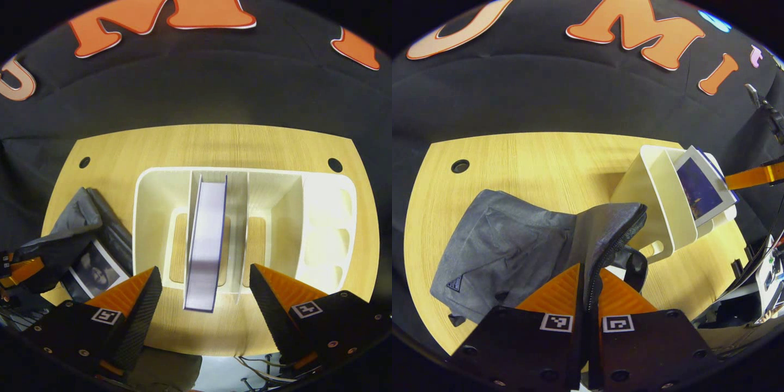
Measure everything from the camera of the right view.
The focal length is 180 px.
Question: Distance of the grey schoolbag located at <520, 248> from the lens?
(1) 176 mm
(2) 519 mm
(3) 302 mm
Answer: 3

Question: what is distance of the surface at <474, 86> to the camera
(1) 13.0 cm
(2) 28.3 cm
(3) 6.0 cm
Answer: 2

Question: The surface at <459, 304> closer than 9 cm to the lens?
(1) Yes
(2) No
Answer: 2

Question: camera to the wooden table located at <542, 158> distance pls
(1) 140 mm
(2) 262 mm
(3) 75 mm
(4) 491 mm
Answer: 4

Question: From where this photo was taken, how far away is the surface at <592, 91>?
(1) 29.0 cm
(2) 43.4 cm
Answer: 2

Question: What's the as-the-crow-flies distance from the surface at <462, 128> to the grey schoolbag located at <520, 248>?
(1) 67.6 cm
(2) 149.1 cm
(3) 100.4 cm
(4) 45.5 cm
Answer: 4

